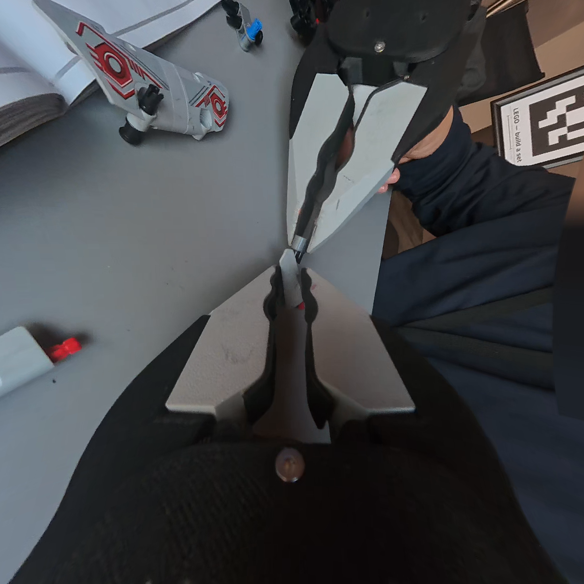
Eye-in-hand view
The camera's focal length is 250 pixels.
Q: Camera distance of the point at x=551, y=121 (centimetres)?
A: 72.3 centimetres
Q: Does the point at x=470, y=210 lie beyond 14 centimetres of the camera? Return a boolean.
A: true
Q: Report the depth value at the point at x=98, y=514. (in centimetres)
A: 4.3 centimetres
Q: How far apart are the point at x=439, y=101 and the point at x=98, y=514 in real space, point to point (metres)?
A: 0.192 metres
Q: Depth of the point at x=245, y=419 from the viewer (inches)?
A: 2.8 inches
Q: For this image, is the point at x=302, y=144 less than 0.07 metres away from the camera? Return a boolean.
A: false
